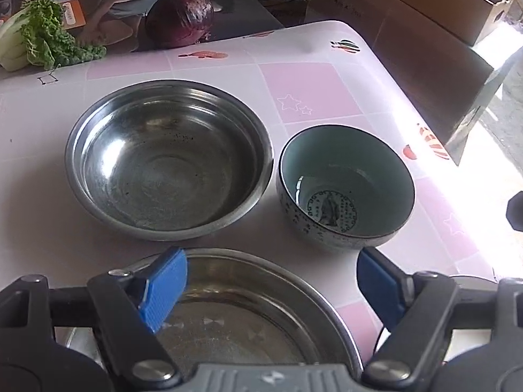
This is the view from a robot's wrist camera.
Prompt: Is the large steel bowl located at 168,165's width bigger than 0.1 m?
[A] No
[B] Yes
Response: B

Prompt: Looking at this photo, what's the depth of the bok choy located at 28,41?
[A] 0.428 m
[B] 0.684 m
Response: A

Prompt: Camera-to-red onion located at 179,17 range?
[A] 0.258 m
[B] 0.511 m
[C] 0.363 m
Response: B

